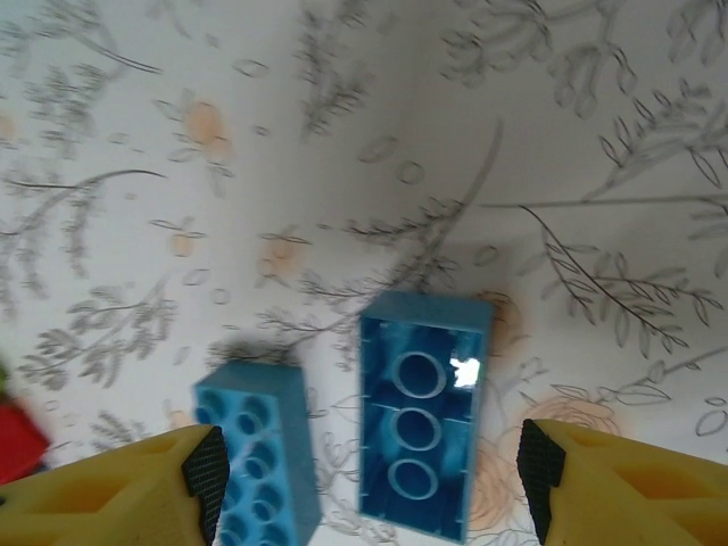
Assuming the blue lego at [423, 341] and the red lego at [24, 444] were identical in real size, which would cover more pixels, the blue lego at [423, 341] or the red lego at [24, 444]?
The blue lego
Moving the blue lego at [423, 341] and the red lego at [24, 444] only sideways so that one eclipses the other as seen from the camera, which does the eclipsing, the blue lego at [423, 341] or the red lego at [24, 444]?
The blue lego
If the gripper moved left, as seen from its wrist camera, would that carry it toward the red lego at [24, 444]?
Yes
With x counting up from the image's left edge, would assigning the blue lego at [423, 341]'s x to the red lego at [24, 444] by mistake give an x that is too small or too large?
Too large
